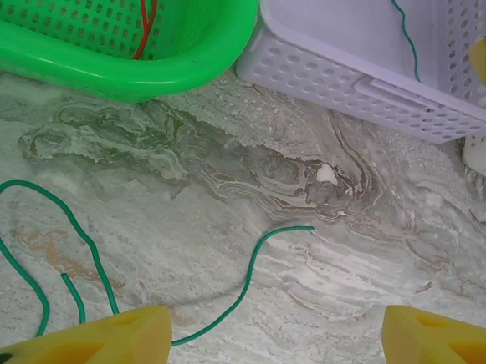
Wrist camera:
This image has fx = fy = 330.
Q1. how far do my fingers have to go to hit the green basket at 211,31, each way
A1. 3.5 centimetres to the left, 7.8 centimetres up, 12.4 centimetres forward

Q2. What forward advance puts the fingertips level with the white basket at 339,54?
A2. 16.7 centimetres

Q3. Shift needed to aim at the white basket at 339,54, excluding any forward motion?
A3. 4.1 centimetres to the right, 6.6 centimetres up

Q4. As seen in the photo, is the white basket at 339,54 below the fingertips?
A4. no

